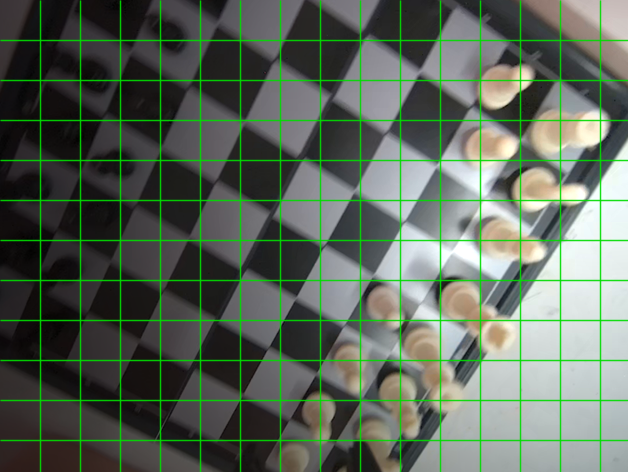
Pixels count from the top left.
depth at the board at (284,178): 17.5 centimeters
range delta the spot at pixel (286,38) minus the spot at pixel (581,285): -4.9 centimeters
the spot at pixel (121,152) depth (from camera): 16.8 centimeters
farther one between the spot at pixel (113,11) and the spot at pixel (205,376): The spot at pixel (205,376)
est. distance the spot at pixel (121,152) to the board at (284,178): 7.2 centimeters
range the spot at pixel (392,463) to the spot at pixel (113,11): 22.2 centimeters
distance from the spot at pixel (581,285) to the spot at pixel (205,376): 20.5 centimeters
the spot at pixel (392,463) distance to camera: 17.9 centimeters
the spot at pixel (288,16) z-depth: 16.5 centimeters
